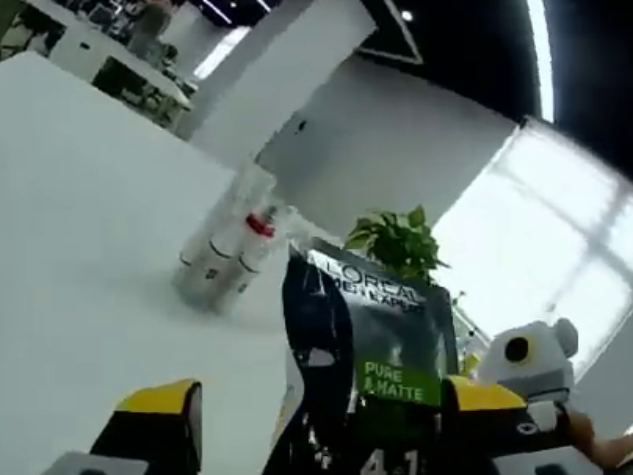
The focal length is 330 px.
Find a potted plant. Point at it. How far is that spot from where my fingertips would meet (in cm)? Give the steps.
Where the fingertips would meet: pixel (311, 360), depth ~ 12.4 cm
Potted plant: pixel (397, 246), depth ~ 114.6 cm
Forward = object depth - fingertip depth = 114.6 - 12.4 = 102.2 cm
Right of the fingertips ~ 28.3 cm
Down from the fingertips ~ 0.0 cm
Total distance = sqrt(forward**2 + right**2 + down**2) = sqrt(102.2**2 + 28.3**2 + 0.0**2) = 106.0 cm
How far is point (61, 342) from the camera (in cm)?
19.7
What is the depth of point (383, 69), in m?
3.48
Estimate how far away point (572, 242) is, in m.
1.96
